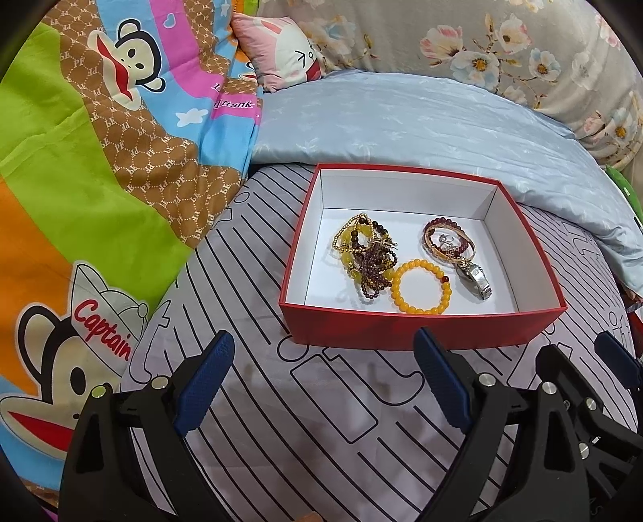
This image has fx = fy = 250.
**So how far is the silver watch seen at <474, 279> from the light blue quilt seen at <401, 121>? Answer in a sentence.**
They're about 37.5 cm apart.

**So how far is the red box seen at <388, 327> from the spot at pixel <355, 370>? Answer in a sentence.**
They're about 5.5 cm apart.

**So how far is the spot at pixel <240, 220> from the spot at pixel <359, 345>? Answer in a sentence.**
They're about 21.6 cm apart.

